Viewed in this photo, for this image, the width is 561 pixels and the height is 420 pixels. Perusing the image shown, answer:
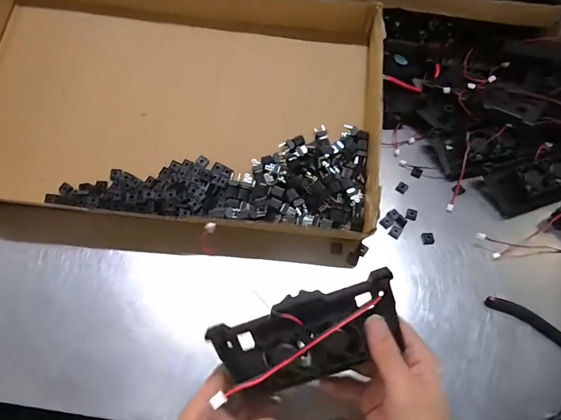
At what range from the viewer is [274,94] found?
0.608m

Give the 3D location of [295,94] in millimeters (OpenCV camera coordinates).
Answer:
(23, -182, 600)

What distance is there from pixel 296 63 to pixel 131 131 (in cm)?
27.8

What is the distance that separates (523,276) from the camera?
447 millimetres

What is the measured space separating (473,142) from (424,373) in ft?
1.108

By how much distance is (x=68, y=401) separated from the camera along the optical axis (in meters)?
0.371

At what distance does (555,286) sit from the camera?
446mm

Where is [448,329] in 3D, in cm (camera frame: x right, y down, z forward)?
(17.9, 12.7, 40.8)

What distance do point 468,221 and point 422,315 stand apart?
141 mm

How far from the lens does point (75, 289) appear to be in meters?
0.426

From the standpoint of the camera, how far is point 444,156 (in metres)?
0.523

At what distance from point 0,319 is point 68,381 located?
0.358ft

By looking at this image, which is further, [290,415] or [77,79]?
[77,79]

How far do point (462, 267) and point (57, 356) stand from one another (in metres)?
0.451

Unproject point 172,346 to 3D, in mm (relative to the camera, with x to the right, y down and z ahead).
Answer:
(-111, 139, 392)

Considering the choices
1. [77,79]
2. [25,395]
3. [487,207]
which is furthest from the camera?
[77,79]

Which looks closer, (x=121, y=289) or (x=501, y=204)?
(x=121, y=289)

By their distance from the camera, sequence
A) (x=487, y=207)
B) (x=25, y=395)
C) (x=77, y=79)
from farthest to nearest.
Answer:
1. (x=77, y=79)
2. (x=487, y=207)
3. (x=25, y=395)

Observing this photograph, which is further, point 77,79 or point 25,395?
point 77,79

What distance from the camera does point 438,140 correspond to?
0.532 m

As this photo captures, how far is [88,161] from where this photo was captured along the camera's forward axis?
0.576m

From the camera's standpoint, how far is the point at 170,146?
0.627 m

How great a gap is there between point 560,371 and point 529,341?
3.5 centimetres
